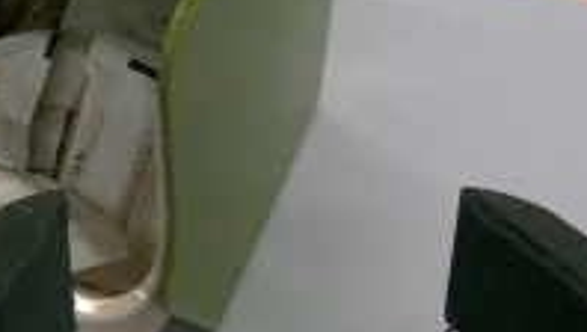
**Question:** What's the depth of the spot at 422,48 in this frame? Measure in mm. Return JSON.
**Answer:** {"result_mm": 312}

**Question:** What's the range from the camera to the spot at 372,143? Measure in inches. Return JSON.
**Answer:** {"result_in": 11}

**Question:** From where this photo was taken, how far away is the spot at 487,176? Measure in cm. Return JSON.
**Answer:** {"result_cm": 26}

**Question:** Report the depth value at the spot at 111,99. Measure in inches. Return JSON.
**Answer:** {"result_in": 7}

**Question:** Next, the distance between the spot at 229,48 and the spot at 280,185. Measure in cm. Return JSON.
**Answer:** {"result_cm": 11}

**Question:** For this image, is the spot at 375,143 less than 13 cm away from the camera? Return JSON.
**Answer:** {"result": false}

